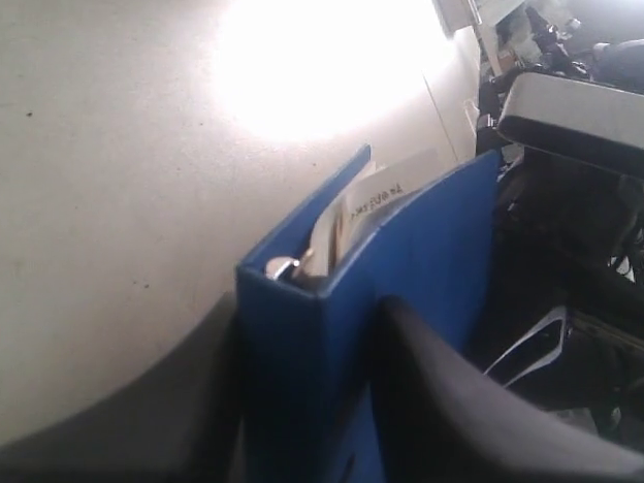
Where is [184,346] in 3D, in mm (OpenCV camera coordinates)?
(-25, 19, 92)

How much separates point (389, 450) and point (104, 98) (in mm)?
153

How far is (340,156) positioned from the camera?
0.338m

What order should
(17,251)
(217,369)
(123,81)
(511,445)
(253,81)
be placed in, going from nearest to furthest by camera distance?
(511,445) < (217,369) < (17,251) < (123,81) < (253,81)

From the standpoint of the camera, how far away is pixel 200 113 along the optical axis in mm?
227

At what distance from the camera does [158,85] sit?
0.685ft

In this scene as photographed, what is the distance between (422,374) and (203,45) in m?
0.211

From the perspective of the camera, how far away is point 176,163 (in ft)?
0.672

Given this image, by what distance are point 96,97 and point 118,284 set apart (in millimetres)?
68

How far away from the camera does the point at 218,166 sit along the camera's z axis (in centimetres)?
22.8

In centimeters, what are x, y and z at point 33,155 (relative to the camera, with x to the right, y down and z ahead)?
(-8.6, -2.6, 15.2)

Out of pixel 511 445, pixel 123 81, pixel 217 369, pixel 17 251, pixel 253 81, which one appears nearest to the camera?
pixel 511 445

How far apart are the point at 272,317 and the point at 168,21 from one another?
180mm

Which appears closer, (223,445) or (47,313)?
(223,445)

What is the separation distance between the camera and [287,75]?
0.308 metres

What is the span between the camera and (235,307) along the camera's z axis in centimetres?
10.9

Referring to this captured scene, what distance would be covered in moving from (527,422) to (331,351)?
0.041m

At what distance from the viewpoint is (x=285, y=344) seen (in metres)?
0.103

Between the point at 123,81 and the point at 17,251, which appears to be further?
the point at 123,81

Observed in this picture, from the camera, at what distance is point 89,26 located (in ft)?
0.609

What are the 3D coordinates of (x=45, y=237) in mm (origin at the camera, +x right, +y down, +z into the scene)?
(-80, -1, 148)

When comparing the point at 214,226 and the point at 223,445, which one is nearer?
the point at 223,445
